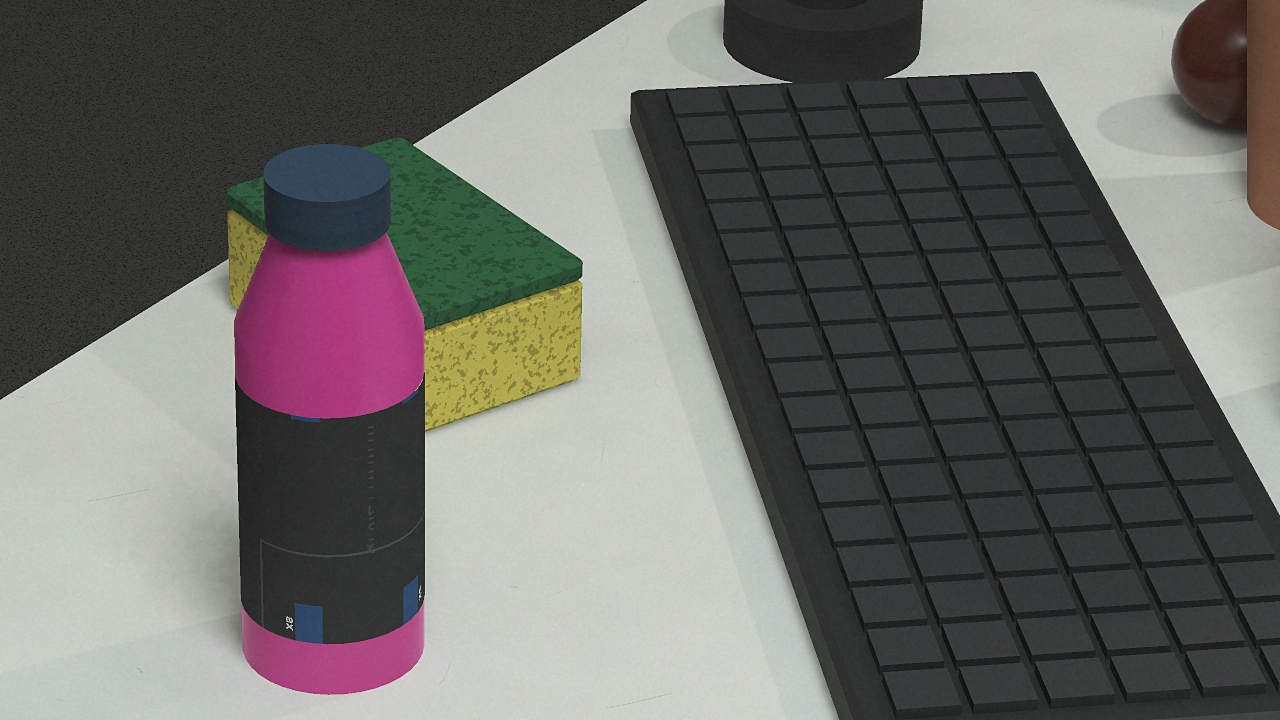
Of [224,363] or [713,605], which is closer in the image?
[713,605]

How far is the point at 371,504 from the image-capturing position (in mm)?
1004

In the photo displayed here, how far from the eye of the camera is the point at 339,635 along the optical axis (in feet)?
3.346

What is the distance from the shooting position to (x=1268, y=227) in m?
1.257

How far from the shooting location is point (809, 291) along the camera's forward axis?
118.1 cm

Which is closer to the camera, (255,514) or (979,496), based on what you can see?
(255,514)

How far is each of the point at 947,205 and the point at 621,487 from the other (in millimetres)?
166

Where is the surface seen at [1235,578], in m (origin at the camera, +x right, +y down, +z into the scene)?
(0.150, 0.055, 1.053)

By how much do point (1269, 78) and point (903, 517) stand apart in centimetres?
23.3

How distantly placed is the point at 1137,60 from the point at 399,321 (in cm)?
43.5

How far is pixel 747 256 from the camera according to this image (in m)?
1.196

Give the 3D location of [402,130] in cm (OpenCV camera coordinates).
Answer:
(-17.7, -17.1, 309.8)

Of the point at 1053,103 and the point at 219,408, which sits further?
the point at 1053,103

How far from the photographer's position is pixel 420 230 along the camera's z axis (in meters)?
1.159

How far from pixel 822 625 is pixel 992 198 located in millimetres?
232

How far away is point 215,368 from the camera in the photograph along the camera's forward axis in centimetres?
116.7

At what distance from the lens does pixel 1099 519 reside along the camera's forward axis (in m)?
1.076

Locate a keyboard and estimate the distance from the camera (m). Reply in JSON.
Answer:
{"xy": [966, 405], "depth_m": 1.126}
